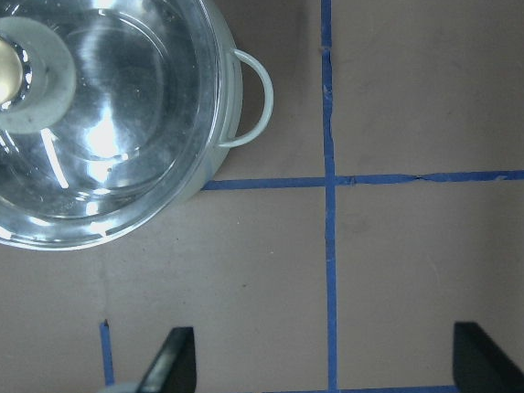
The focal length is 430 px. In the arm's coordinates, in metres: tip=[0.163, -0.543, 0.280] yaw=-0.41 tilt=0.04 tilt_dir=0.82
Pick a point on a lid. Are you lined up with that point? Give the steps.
Lid: at (108, 58)
Going straight down, the gripper lands at: (298, 216)
Gap right in the image ≈ -0.160 m
Gap up in the image ≈ 0.151 m
Image right, in the arm's axes = (cos(yaw), sin(yaw)) = (cos(-0.41), sin(-0.41)) = (0.917, -0.399)
Image up, in the arm's axes = (-sin(yaw), cos(yaw)) = (0.399, 0.917)
Move = gap right × image right + gap up × image up = -0.160 × (0.917, -0.399) + 0.151 × (0.399, 0.917) = (-0.086, 0.202) m
Target = tip + move = (0.163, -0.543) + (-0.086, 0.202) = (0.077, -0.341) m
Distance to move = √((-0.086)² + 0.202²) = 0.220 m
Lined up (within 0.02 m)? 0.220 ≥ 0.02, so no
